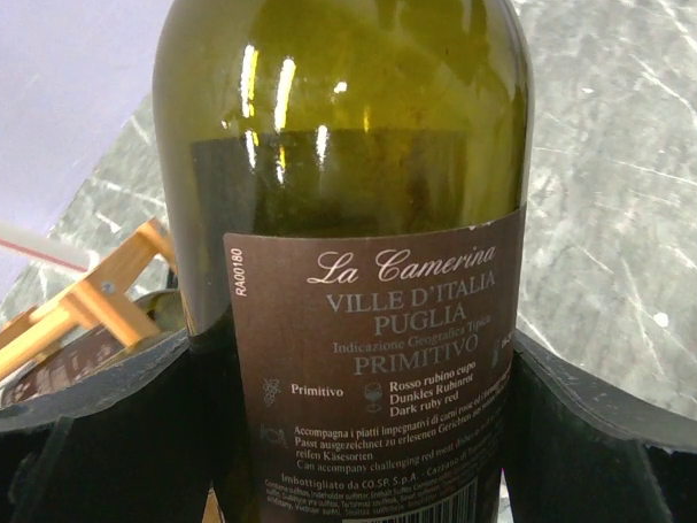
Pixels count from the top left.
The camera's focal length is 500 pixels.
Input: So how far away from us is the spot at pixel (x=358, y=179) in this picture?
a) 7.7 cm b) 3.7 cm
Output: a) 7.7 cm
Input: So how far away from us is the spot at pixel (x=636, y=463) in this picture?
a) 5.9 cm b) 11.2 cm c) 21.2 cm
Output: a) 5.9 cm
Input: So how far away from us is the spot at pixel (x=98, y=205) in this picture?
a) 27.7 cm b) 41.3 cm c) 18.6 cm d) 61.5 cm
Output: d) 61.5 cm
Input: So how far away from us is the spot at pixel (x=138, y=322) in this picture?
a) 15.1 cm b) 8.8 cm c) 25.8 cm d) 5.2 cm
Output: c) 25.8 cm
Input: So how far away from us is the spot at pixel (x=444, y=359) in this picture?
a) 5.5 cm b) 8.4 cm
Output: b) 8.4 cm
